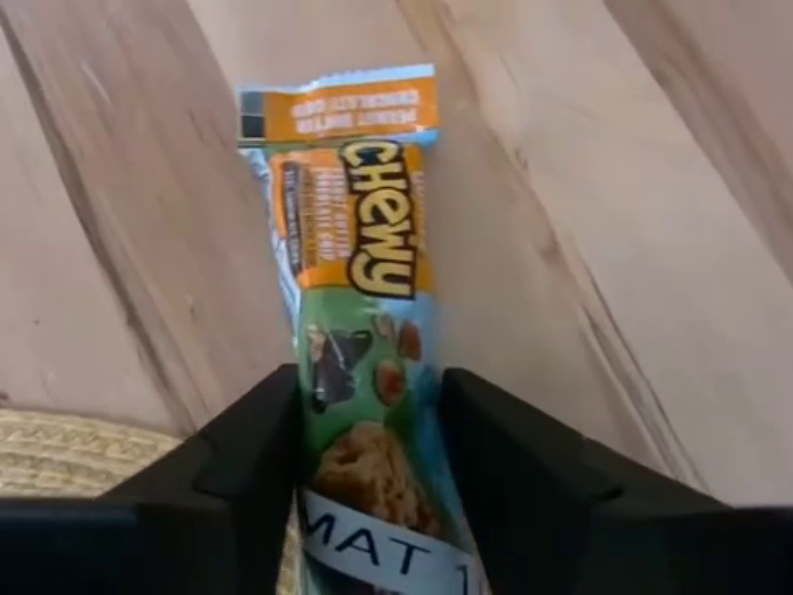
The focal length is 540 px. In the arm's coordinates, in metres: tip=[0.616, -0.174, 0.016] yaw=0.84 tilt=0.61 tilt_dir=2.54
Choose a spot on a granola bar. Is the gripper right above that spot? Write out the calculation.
Granola bar: pixel (364, 248)
Where the gripper would land: (384, 395)
Gap right in the picture: about -0.003 m
Gap up in the picture: about 0.023 m
Picture right, in the arm's axes = (cos(yaw), sin(yaw)) = (cos(0.84), sin(0.84)) = (0.667, 0.745)
Picture up, in the arm's axes = (-sin(yaw), cos(yaw)) = (-0.745, 0.667)
Move = gap right * picture right + gap up * picture up = -0.003 * (0.667, 0.745) + 0.023 * (-0.745, 0.667) = (-0.019, 0.013) m
Target = tip + move = (0.616, -0.174) + (-0.019, 0.013) = (0.597, -0.161) m
Length of the move = sqrt((-0.019)^2 + 0.013^2) = 0.023 m
Lined up (within 0.02 m)? 0.023 >= 0.02, so no
